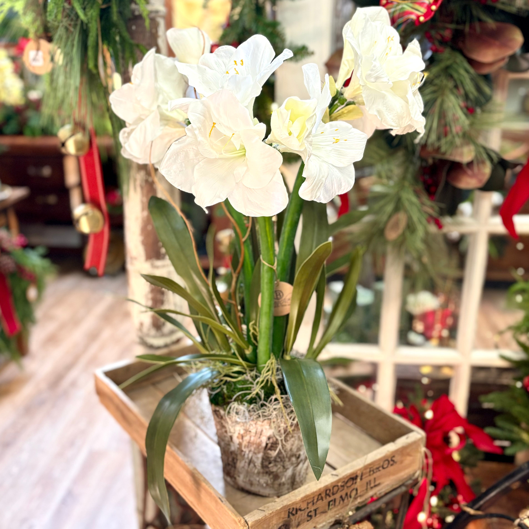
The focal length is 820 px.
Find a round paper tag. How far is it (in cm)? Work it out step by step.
Position in the image: (281, 298)
Edges: (278, 315), (284, 281)
Size in pixels = √((284 - 278)² + (315 - 281)²) = 35 px
Physical size ≈ 4.9 cm
Distance from the camera = focal length · physical size / size in pixels = 820 · 4.9 / 35 = 114.8 cm
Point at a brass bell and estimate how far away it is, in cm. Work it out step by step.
Position in the image: (73, 141)
Edges: (59, 129), (87, 152)
Size in pixels = √((87 - 59)² + (152 - 129)²) = 36 px
Physical size ≈ 6.4 cm
Distance from the camera = focal length · physical size / size in pixels = 820 · 6.4 / 36 = 145.8 cm
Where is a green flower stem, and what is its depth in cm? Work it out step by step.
Position in the image: (288, 255)
Edges: (275, 354), (302, 162)
Size in pixels = √((302 - 275)² + (354 - 162)²) = 194 px
Physical size ≈ 27.5 cm
Distance from the camera = focal length · physical size / size in pixels = 820 · 27.5 / 194 = 116.2 cm
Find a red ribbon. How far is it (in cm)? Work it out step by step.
Position in the image: (98, 201)
Edges: (90, 129), (99, 274)
Size in pixels = √((99 - 90)² + (274 - 129)²) = 145 px
Physical size ≈ 26.8 cm
Distance from the camera = focal length · physical size / size in pixels = 820 · 26.8 / 145 = 151.6 cm
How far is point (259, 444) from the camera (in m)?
1.16
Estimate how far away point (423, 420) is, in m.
1.53
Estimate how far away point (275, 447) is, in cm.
116.4
